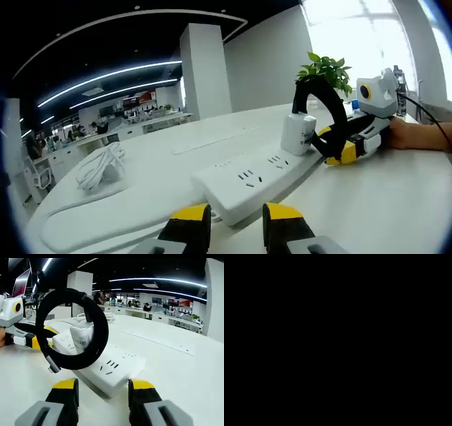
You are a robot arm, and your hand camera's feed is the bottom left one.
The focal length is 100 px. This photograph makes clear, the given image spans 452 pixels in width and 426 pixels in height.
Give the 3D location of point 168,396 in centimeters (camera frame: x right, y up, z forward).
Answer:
(8.6, -8.2, 11.6)

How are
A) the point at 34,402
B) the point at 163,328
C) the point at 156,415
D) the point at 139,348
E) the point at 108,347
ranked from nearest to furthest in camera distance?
the point at 156,415
the point at 34,402
the point at 108,347
the point at 139,348
the point at 163,328

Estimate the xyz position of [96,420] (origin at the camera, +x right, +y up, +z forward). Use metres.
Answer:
(-0.016, -0.089, 0.087)

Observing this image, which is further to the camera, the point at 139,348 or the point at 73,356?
the point at 139,348

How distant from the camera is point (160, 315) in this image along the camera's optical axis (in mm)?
2058

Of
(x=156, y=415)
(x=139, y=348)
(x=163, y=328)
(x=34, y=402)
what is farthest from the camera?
(x=163, y=328)

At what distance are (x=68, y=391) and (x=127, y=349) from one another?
0.197 m

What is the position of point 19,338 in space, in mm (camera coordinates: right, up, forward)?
(-194, 3, 145)

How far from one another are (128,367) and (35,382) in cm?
14.8

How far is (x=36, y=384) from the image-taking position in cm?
11.3

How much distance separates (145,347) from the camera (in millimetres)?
277

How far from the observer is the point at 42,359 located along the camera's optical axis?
0.574ft

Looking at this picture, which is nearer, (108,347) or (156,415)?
(156,415)

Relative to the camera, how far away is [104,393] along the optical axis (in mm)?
127

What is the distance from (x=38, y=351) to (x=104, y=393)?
19.6 centimetres

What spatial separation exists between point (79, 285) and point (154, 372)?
464.4 centimetres

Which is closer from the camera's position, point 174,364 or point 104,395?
point 104,395

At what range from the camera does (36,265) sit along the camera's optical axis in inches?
88.73

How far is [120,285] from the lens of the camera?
483.6 centimetres

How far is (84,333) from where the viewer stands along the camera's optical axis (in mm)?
127

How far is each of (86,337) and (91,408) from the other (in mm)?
93

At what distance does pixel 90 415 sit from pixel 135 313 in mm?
2987

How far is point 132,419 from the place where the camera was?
2.62 inches
